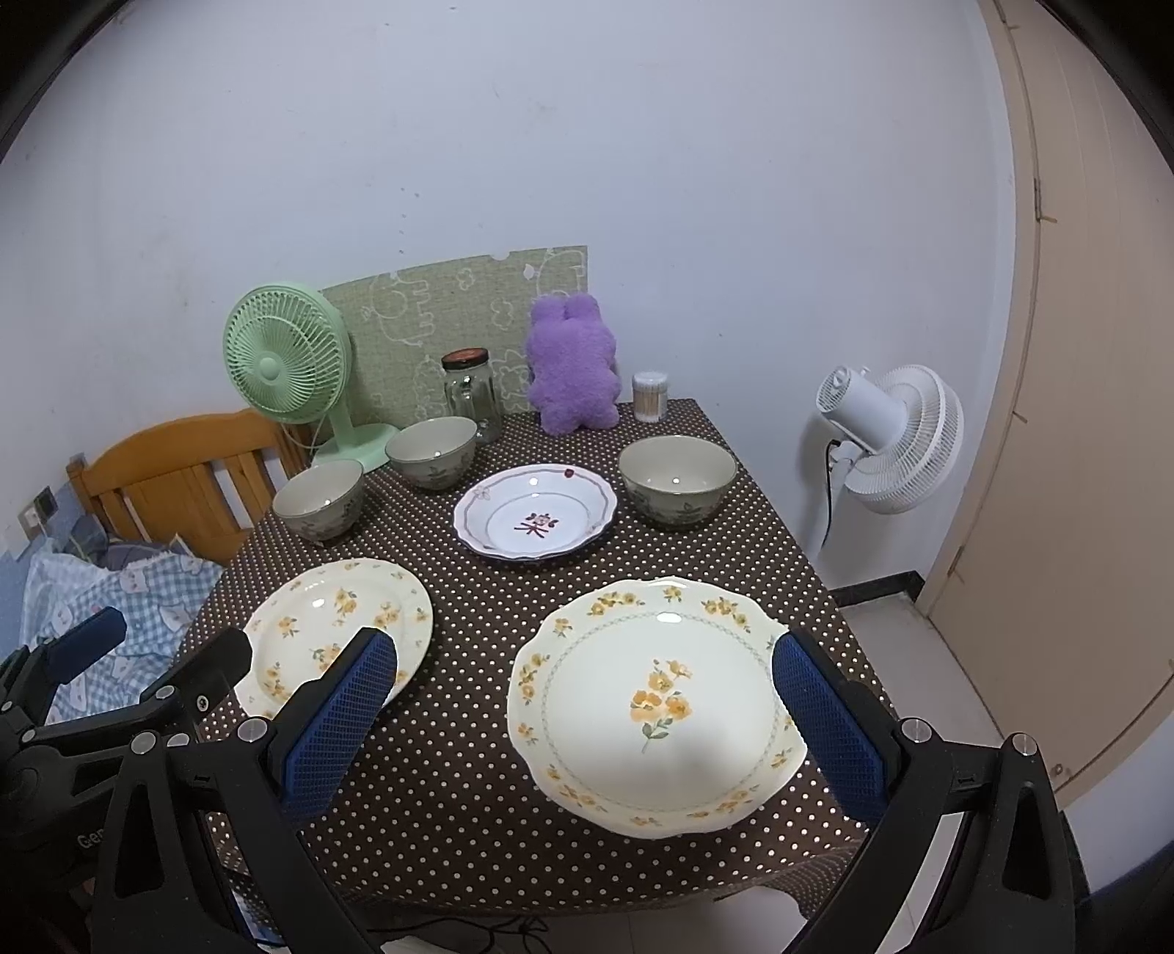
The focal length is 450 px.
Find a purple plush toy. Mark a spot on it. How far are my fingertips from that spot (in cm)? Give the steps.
Where the fingertips would meet: at (587, 625), depth ≈ 12.9 cm
Purple plush toy: at (569, 346), depth ≈ 63.8 cm
Ahead = object depth - fingertip depth = 63.8 - 12.9 = 50.9 cm
Right of the fingertips ≈ -2.2 cm
Down from the fingertips ≈ -26.4 cm
Distance = √(ahead² + right² + down²) = √(50.9² + (-2.2)² + (-26.4)²) = 57.4 cm
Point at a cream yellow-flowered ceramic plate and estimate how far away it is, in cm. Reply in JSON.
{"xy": [646, 713], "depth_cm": 29.3}
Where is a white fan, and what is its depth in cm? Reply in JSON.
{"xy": [899, 422], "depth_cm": 61.7}
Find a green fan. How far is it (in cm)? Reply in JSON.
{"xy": [287, 343], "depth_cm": 46.3}
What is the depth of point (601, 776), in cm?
25.2
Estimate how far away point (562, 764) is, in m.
0.25
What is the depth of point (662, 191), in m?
0.58
